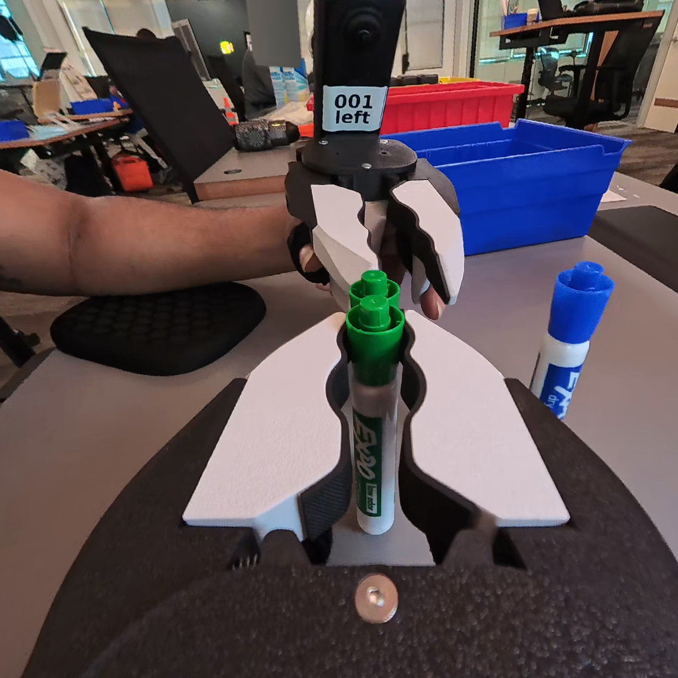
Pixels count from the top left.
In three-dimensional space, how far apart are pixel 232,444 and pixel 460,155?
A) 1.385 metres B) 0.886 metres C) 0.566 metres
C
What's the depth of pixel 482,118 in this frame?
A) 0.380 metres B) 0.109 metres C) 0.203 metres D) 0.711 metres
D
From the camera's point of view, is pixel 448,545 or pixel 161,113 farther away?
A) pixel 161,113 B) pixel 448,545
A
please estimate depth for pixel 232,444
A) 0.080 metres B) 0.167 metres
A
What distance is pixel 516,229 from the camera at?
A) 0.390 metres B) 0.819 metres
A
